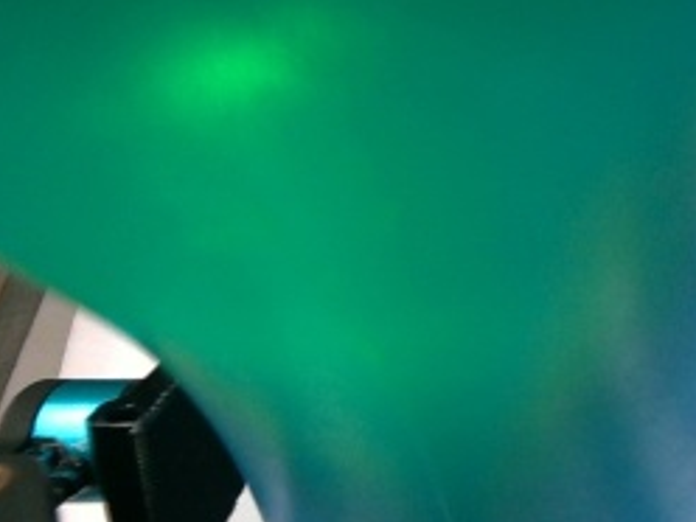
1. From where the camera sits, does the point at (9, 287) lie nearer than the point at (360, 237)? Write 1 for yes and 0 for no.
0
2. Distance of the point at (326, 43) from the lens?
47 mm.
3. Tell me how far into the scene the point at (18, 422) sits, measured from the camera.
76 mm.
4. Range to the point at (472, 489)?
62 mm.
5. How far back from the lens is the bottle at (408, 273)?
53 mm.
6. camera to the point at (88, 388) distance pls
80 mm.
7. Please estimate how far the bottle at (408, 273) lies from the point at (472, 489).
26 mm.
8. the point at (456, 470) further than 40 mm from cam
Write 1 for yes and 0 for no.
1
